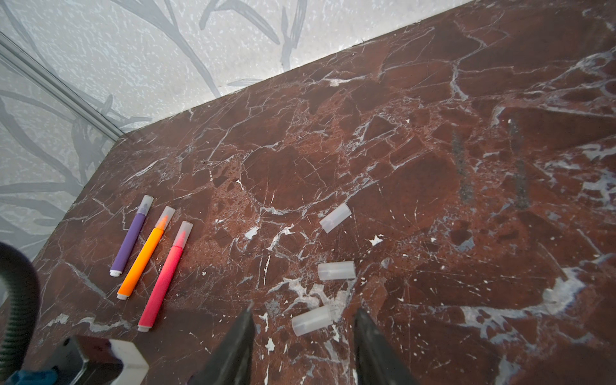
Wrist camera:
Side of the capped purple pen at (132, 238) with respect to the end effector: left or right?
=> left
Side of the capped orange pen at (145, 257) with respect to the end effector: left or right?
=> left
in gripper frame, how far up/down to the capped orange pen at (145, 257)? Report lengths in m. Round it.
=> down by 0.14 metres
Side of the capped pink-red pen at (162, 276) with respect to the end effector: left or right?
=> left
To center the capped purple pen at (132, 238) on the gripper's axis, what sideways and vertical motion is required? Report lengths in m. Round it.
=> left by 0.29 metres, then down by 0.14 metres
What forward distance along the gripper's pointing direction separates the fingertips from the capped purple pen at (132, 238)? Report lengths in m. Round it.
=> approx. 0.23 metres
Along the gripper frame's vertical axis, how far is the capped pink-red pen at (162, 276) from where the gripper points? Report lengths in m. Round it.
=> down by 0.13 metres
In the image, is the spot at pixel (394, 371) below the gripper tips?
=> yes
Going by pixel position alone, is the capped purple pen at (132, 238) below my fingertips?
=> no
